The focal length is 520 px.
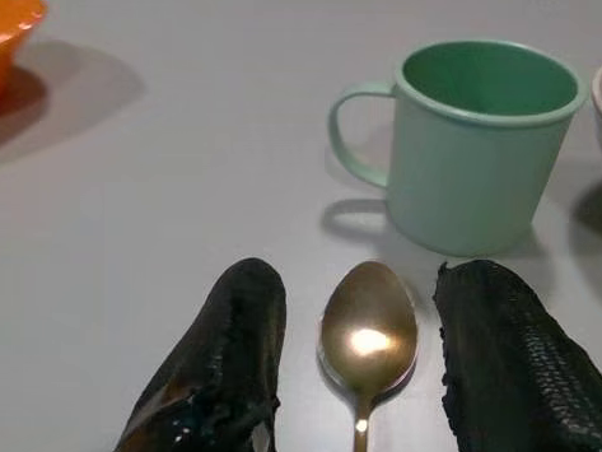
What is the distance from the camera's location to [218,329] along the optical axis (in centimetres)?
7.2

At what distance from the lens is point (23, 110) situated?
1.295 feet

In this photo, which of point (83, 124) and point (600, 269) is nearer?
point (600, 269)

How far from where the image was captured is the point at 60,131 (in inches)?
14.56

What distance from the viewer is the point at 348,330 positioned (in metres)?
0.221

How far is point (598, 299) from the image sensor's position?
0.781 feet

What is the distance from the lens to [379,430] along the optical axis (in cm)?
19.4

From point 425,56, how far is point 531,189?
0.088 meters

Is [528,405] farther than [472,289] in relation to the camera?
No

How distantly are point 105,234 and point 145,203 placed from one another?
0.032 metres

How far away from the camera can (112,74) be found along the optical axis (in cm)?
43.3

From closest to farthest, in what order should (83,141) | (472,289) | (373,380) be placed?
(472,289) < (373,380) < (83,141)

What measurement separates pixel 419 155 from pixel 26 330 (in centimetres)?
19.7

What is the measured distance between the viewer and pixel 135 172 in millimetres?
330

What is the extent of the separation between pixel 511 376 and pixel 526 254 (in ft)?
0.708

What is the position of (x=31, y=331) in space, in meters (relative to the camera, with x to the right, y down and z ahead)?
(-0.122, 0.048, 0.239)

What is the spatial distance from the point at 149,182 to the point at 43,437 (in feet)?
0.531

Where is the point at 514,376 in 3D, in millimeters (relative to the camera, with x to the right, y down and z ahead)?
(28, 19, 65)

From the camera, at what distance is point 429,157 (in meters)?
0.235

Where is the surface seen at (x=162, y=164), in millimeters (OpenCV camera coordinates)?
(-89, -39, 335)

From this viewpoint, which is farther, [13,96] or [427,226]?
[13,96]

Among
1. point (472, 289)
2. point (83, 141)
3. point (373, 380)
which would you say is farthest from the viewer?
point (83, 141)

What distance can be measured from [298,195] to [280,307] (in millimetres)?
216
